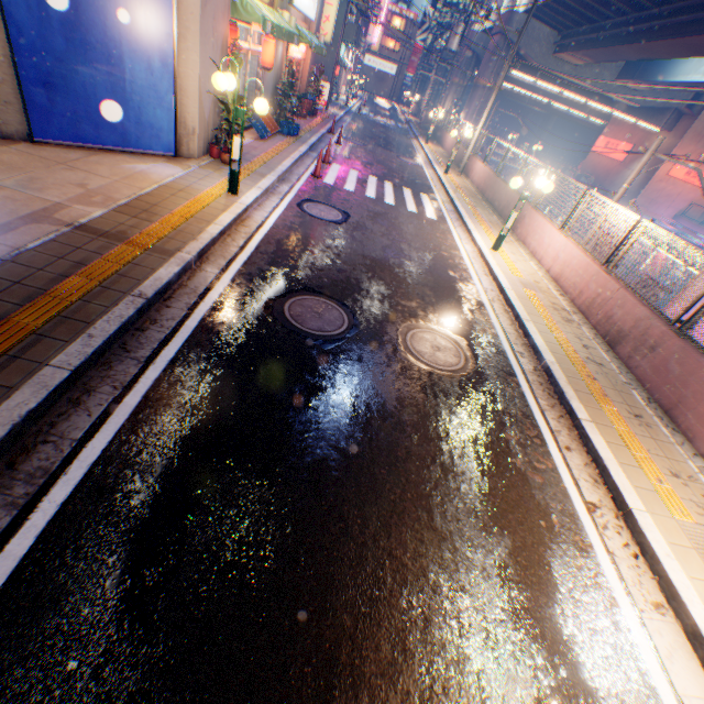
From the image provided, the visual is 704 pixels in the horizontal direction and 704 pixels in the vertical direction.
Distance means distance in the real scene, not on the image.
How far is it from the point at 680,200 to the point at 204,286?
43626mm

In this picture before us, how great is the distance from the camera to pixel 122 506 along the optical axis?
2818mm

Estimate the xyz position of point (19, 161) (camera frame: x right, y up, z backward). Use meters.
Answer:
(-5.92, 3.39, -6.26)

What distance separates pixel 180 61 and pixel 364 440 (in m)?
9.03

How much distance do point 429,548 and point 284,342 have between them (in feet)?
10.0

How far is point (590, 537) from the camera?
391cm

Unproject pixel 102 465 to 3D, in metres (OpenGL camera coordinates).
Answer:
(-2.13, -0.97, -3.01)

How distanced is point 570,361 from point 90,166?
9.97m

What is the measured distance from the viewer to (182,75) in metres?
7.80

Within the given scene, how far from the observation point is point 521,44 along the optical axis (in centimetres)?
2658

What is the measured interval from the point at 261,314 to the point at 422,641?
13.9ft

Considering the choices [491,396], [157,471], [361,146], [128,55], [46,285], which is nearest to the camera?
[157,471]

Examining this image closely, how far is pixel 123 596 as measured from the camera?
2408mm

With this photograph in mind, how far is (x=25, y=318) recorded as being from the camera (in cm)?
367

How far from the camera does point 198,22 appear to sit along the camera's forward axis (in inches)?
292

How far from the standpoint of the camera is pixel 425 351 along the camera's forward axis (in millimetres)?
5773

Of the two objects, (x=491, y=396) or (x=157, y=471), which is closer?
(x=157, y=471)

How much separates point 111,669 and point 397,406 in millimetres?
3435

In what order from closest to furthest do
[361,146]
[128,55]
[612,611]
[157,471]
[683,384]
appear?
[157,471]
[612,611]
[683,384]
[128,55]
[361,146]

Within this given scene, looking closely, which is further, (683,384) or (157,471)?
(683,384)

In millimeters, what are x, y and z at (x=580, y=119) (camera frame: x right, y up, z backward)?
(37771, 38500, -58250)

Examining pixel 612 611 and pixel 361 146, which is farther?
pixel 361 146

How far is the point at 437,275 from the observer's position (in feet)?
27.6
